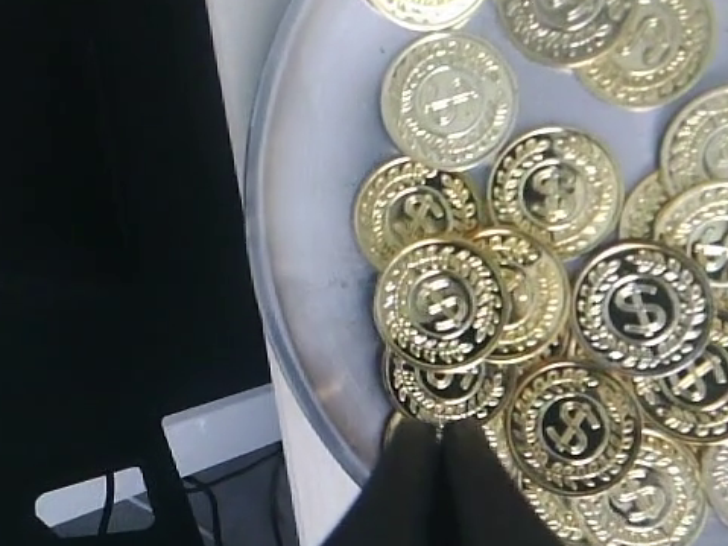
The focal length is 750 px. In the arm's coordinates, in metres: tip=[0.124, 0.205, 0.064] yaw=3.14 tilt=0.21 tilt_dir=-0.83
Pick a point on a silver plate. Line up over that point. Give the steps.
Silver plate: at (319, 137)
Going straight down, the gripper lands at: (474, 347)
Offset right in the picture ≈ -0.040 m
Offset up in the picture ≈ 0.051 m
Picture right, in the arm's axes = (cos(yaw), sin(yaw)) = (cos(3.14), sin(3.14)) = (-1.000, 0.002)
Picture up, in the arm's axes = (-sin(yaw), cos(yaw)) = (-0.002, -1.000)
Move = offset right · picture right + offset up · picture up = -0.040 · (-1.000, 0.002) + 0.051 · (-0.002, -1.000) = (0.040, -0.051) m
Target = tip + move = (0.124, 0.205) + (0.040, -0.051) = (0.164, 0.154) m
Distance to move = √(0.040² + (-0.051)²) = 0.065 m
Lined up already (within 0.02 m)? 0.065 ≥ 0.02, so no
